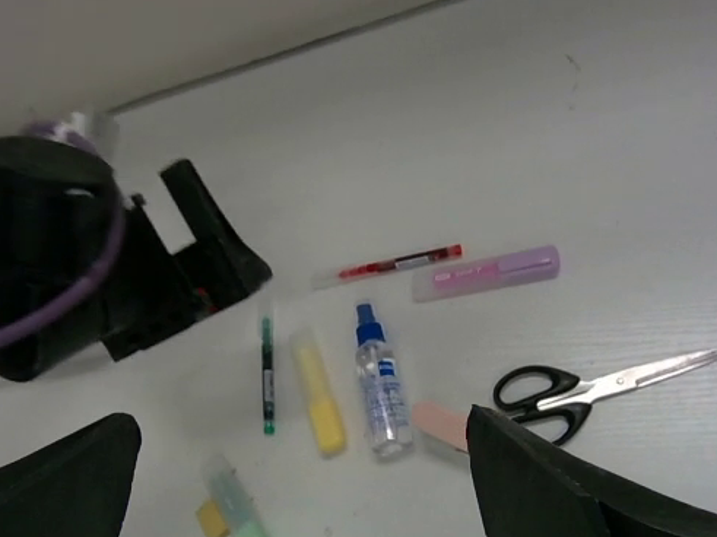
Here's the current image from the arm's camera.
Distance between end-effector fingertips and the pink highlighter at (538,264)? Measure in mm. roughly 357mm
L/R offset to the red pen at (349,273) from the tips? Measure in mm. right: 33mm
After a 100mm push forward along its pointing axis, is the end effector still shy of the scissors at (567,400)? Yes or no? yes
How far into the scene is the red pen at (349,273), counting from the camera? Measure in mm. roughly 533mm
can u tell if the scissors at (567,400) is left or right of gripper right
